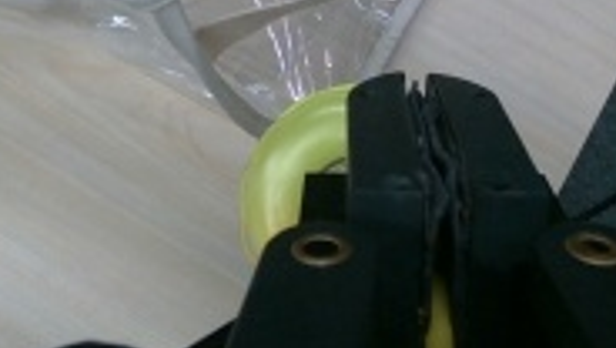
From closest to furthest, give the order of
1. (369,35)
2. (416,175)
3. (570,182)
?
(416,175)
(369,35)
(570,182)

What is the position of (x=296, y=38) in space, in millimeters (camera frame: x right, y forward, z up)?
(-7, 431, 82)

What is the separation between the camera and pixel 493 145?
89 millimetres

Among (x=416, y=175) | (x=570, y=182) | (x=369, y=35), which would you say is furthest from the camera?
(x=570, y=182)

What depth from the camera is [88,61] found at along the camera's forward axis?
43.7 centimetres

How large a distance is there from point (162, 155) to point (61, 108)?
6.6 cm

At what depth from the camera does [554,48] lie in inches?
16.91

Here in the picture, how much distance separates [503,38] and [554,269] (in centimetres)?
38.6

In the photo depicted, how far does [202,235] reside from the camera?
0.431 m

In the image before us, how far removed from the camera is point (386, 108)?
0.350ft

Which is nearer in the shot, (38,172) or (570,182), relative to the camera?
(38,172)

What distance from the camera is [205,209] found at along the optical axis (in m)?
0.432

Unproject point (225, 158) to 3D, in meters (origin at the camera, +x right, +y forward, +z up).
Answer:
(-0.047, 0.432, 0.010)

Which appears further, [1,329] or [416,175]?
[1,329]

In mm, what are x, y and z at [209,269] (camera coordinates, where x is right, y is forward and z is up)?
(-56, 430, -53)

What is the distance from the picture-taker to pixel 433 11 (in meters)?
0.433

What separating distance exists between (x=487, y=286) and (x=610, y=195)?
3.501 ft

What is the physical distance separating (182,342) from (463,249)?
1.210 feet

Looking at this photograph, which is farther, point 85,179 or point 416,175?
point 85,179

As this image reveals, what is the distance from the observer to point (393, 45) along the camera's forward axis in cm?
42.3

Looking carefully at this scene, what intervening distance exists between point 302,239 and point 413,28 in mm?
374

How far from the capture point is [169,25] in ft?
0.824
